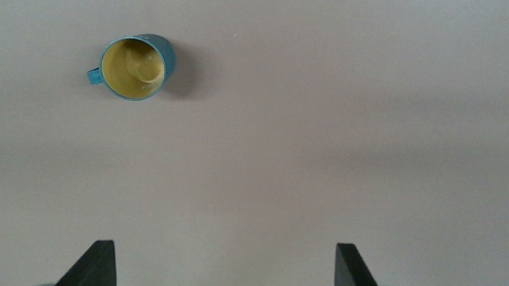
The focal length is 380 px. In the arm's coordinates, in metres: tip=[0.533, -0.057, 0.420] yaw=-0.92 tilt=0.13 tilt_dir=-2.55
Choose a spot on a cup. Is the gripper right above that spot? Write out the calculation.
Cup: at (138, 64)
Going straight down, the gripper lands at: (245, 85)
Gap right in the image ~ -0.160 m
Gap up in the image ~ 0.034 m
Image right, in the arm's axes = (cos(yaw), sin(yaw)) = (cos(-0.92), sin(-0.92)) = (0.606, -0.796)
Image up, in the arm's axes = (-sin(yaw), cos(yaw)) = (0.796, 0.606)
Move = gap right * image right + gap up * image up = -0.160 * (0.606, -0.796) + 0.034 * (0.796, 0.606) = (-0.070, 0.148) m
New position = tip + move = (0.533, -0.057) + (-0.070, 0.148) = (0.463, 0.091) m
Distance to move = sqrt((-0.070)**2 + 0.148**2) = 0.164 m
Lined up (within 0.02 m)? 0.164 >= 0.02, so no
